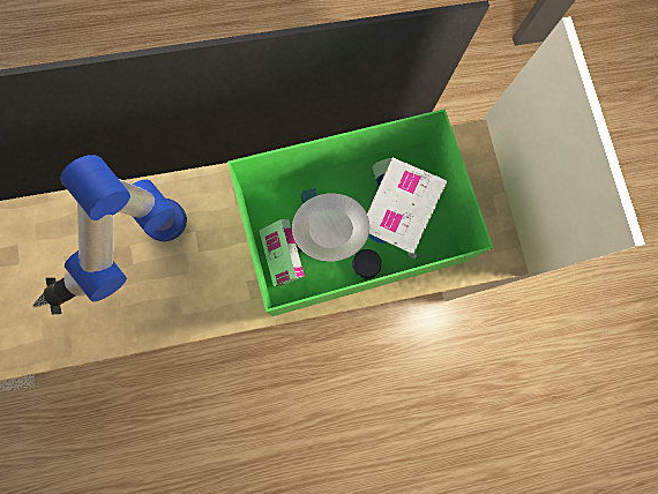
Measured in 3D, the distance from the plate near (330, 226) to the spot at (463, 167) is thirty-nine centimetres.
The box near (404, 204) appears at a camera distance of one hundred twenty-seven centimetres.
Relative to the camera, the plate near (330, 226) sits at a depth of one hundred twenty-nine centimetres.
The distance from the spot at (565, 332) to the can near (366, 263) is one hundred forty-eight centimetres.
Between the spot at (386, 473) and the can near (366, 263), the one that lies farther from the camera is the spot at (386, 473).
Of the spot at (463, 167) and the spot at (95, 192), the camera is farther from the spot at (463, 167).
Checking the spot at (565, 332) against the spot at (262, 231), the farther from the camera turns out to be the spot at (565, 332).
